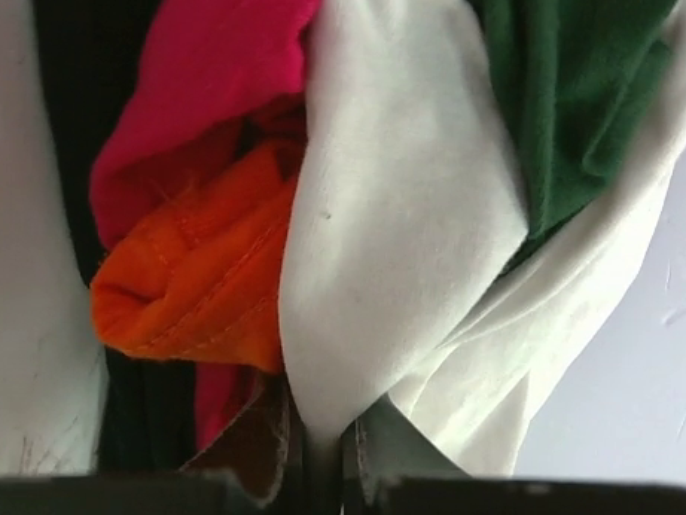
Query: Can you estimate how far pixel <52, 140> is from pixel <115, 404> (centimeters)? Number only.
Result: 6.9
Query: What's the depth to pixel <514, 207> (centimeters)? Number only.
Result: 10.8
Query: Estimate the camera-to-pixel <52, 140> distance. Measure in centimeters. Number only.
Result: 11.3
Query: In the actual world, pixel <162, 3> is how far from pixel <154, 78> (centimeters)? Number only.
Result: 1.3
